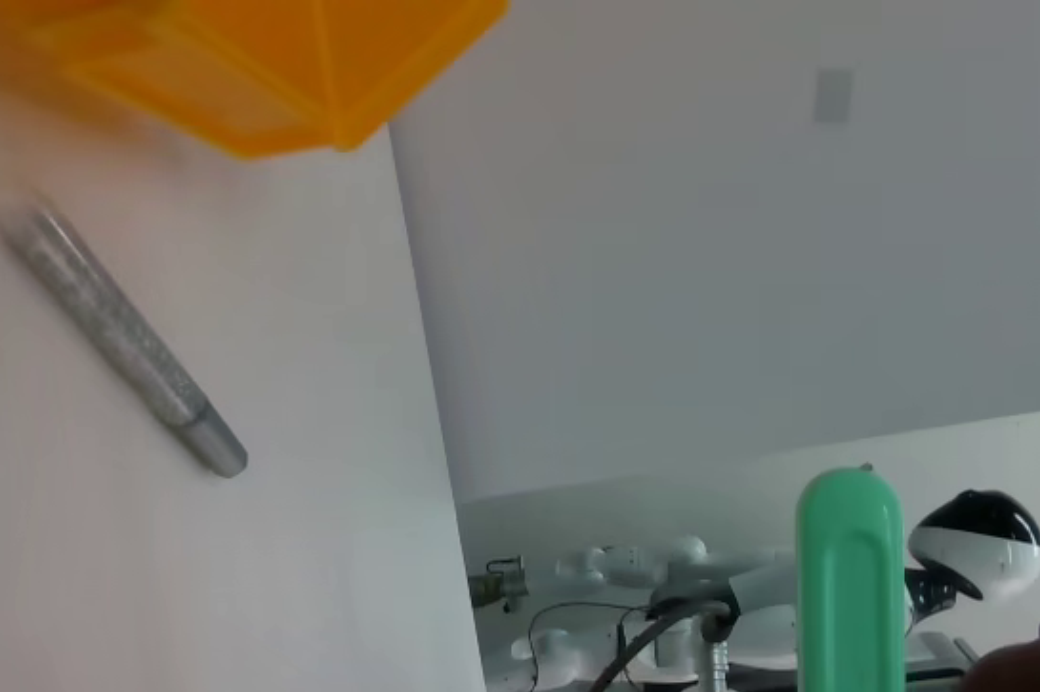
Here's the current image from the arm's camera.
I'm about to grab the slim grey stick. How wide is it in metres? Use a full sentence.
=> The breadth of the slim grey stick is about 0.016 meters.
